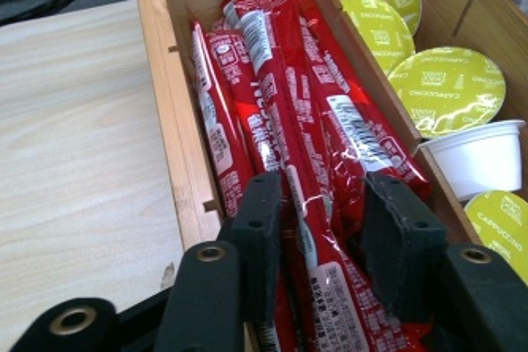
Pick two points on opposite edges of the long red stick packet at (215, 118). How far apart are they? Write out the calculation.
Physical size: about 1.1 cm
Edges: (204, 121), (235, 114)
Apparent size = sqrt((235 - 204)^2 + (121 - 114)^2) = 32 px
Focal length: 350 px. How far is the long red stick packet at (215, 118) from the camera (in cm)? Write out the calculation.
Depth = focal length * physical size / apparent size = 350 * 1.1 / 32 = 12.0 cm
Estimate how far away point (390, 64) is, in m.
0.179
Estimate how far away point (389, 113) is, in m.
0.125
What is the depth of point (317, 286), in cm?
9.1
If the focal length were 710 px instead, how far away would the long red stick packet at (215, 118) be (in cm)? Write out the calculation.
Depth = focal length * physical size / apparent size = 710 * 1.1 / 32 = 24.4 cm
